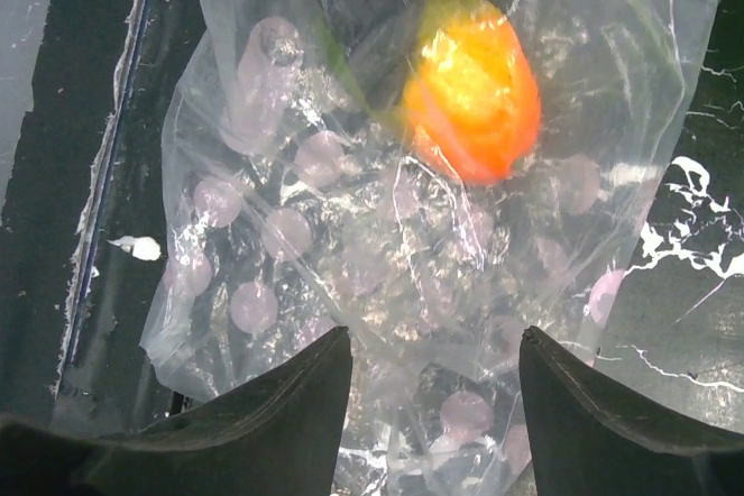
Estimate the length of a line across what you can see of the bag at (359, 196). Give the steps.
True size ≈ 25.7 cm
Edges: (162, 137), (622, 275)
Apparent size = sqrt((622 - 162)^2 + (275 - 137)^2) = 480 px
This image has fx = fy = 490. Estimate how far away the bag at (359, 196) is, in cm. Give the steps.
Depth = focal length * true size / apparent size = 490 * 25.7 / 480 = 26.2 cm
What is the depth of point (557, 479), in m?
0.10
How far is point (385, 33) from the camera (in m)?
0.17
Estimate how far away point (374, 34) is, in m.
0.18
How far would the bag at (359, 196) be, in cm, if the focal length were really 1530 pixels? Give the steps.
Depth = focal length * true size / apparent size = 1530 * 25.7 / 480 = 81.9 cm
